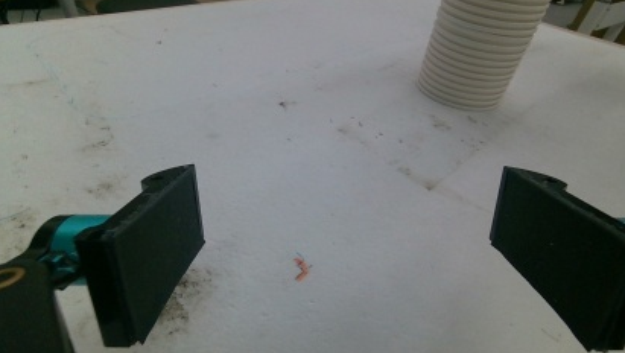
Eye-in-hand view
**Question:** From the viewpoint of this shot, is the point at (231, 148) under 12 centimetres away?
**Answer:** no

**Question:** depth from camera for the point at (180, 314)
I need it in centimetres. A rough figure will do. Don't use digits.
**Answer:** twelve centimetres

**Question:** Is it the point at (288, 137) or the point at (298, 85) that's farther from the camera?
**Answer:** the point at (298, 85)

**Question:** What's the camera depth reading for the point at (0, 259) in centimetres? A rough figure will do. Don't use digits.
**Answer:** thirteen centimetres

